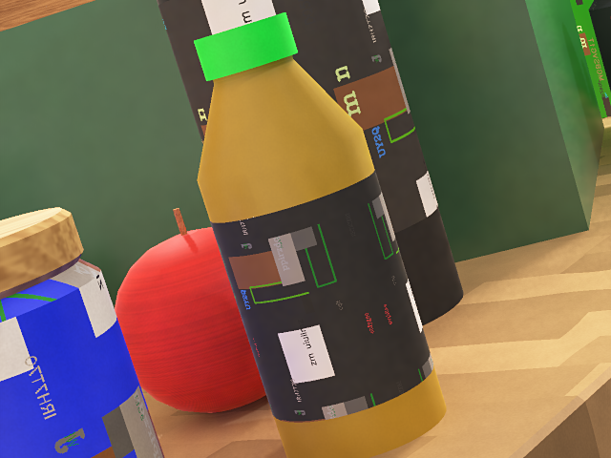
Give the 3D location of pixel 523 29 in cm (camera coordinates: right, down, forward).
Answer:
(9.9, -9.1, 60.1)

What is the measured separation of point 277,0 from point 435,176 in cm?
15.0

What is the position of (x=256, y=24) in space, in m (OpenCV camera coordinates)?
(-0.015, -0.062, 0.398)

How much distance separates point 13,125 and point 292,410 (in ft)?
1.041

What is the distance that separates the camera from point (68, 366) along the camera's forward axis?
35.1 cm

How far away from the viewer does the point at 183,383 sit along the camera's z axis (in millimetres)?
478

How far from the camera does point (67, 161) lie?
0.670 meters

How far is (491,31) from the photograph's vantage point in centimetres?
60.5

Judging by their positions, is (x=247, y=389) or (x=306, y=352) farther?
(x=247, y=389)

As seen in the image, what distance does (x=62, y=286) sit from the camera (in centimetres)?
35.5

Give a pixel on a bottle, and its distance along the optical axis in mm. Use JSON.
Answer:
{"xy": [310, 254], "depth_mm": 396}

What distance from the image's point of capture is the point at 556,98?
62.2cm

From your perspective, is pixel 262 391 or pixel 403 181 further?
pixel 403 181

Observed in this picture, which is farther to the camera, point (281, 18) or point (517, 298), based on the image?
point (517, 298)

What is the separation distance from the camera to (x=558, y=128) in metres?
0.608

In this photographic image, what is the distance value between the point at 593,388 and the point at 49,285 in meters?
0.170

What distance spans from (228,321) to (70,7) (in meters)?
2.640

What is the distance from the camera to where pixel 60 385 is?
349 mm
